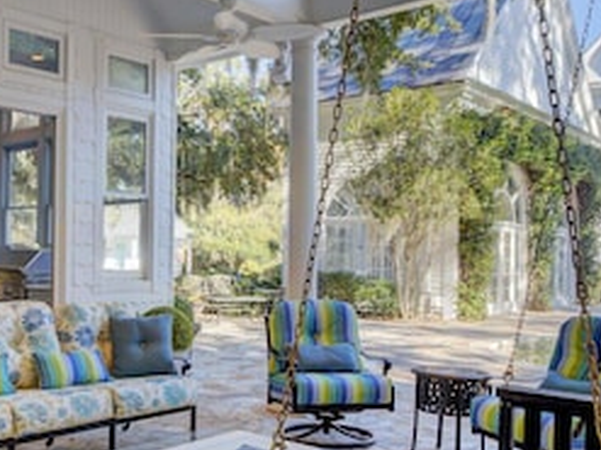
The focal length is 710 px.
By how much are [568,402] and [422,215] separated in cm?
926

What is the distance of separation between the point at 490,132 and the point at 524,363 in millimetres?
4516

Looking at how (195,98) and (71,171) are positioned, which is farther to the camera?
(195,98)

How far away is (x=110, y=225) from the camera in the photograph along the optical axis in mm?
7165

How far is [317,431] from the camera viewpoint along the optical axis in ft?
16.9

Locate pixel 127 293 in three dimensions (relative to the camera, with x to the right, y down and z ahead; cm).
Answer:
(-182, 71, 720)

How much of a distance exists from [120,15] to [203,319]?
652 centimetres

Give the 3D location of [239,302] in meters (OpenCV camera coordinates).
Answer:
(-1.21, 1.49, 13.32)

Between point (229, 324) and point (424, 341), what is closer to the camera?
point (424, 341)

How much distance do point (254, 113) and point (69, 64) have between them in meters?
6.19

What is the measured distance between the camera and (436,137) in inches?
466

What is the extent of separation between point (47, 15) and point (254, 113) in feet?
20.9

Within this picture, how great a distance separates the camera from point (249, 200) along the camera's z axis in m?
13.4

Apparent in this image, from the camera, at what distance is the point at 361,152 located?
39.7 feet

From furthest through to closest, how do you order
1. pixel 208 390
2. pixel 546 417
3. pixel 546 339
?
pixel 546 339
pixel 208 390
pixel 546 417

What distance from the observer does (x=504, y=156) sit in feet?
40.2

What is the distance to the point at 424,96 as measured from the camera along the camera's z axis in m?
11.7

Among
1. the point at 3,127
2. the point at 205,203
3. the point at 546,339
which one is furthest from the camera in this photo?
the point at 205,203

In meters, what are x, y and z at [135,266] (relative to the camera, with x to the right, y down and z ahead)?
(-1.78, 0.45, 7.38)

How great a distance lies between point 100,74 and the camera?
700 centimetres

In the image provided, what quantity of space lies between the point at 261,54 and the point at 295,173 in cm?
113

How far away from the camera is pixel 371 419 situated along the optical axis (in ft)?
19.2

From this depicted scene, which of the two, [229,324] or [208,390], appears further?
[229,324]
